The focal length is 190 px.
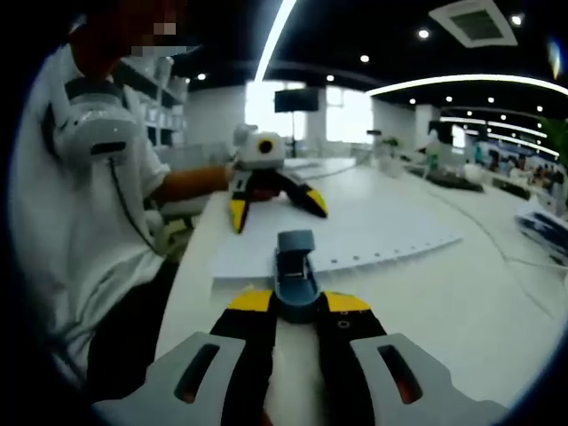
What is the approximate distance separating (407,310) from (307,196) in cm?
21.0

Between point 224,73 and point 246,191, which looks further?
point 224,73

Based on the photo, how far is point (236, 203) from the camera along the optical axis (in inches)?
9.78

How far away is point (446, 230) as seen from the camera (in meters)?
0.208

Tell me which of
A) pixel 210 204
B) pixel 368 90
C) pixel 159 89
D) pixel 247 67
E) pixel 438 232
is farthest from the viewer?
pixel 368 90

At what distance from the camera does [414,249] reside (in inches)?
6.84

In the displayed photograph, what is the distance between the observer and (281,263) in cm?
12.4

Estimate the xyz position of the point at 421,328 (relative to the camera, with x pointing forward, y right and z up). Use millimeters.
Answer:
(83, 83, -80)

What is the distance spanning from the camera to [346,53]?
2859 millimetres

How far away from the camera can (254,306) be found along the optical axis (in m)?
0.085

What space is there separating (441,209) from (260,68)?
4.319m

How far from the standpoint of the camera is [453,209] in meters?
0.285

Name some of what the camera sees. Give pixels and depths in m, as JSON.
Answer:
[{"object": "punch", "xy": [295, 271], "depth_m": 0.124}]

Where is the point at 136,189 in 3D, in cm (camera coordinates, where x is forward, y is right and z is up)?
(29.5, -33.7, 3.7)

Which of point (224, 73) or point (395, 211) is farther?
point (224, 73)

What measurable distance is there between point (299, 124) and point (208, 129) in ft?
7.686

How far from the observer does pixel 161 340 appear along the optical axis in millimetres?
75

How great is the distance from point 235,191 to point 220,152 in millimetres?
4196
